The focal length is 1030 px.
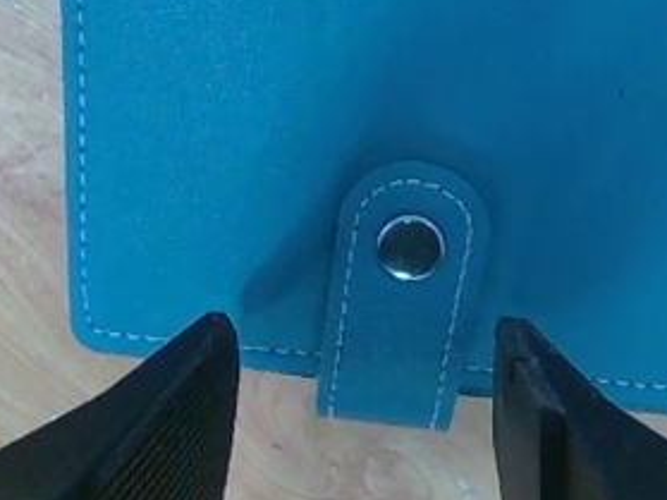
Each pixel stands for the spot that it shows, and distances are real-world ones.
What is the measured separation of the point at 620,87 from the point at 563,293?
32 millimetres

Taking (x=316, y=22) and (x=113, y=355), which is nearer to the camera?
(x=316, y=22)

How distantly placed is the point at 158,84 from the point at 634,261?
74mm

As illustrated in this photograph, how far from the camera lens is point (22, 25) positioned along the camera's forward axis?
166mm

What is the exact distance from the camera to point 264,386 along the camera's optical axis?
182 mm

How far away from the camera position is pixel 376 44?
0.143m

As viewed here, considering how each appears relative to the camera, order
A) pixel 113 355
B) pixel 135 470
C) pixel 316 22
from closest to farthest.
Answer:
pixel 135 470
pixel 316 22
pixel 113 355

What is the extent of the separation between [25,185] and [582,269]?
0.303 feet

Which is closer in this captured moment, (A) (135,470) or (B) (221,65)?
(A) (135,470)

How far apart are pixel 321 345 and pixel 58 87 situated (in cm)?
6.0

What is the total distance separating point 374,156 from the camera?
0.488 ft

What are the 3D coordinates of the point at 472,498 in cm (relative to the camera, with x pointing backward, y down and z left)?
(-18.5, 4.4, -2.5)

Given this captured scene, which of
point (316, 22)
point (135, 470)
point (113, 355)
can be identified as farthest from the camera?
point (113, 355)

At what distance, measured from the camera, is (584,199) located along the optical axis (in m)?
0.148

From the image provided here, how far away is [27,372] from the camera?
18.6 cm

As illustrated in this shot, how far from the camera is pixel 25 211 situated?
0.176m

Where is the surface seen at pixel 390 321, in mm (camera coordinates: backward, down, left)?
(-153, 10, -9)

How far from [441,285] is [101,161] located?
5.3 centimetres

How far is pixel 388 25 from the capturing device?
141 millimetres

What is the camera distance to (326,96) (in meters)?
0.146

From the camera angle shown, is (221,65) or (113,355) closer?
(221,65)

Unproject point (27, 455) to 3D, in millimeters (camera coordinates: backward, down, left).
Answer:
(-95, 18, 27)

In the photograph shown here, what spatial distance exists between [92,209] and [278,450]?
57 millimetres
